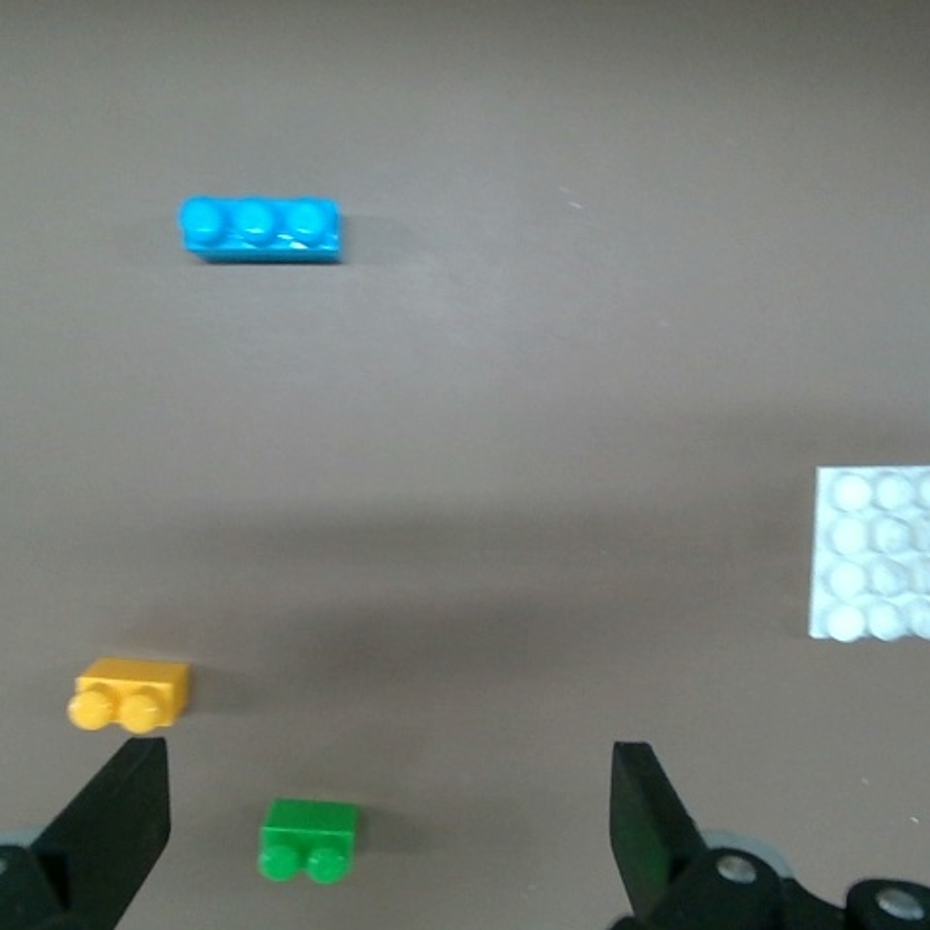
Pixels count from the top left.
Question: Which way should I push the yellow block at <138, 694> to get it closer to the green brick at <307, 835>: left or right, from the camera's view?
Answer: right

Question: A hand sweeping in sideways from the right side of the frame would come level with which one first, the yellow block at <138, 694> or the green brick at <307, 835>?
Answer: the green brick

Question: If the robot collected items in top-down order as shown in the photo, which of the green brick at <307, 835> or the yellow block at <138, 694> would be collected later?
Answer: the green brick

